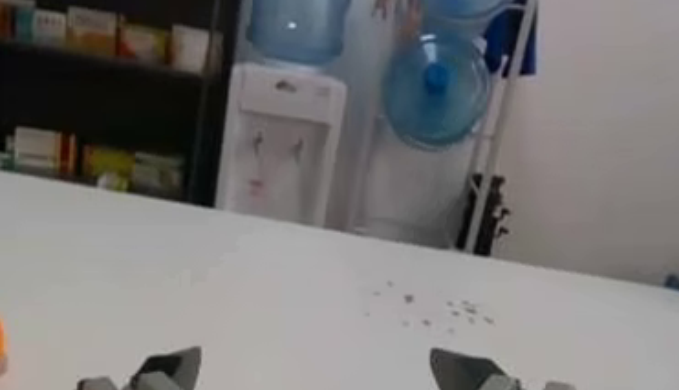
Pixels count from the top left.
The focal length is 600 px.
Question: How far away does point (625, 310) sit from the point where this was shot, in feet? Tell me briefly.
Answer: Close to 2.0 ft.

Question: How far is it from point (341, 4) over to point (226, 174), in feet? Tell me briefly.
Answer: 1.8 ft or so.

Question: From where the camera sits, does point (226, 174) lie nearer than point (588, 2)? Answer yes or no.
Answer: Yes.

